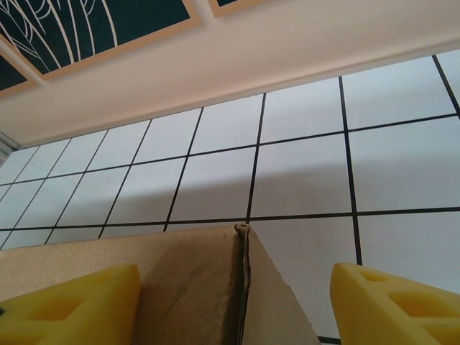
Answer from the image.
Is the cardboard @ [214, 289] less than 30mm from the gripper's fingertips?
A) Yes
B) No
A
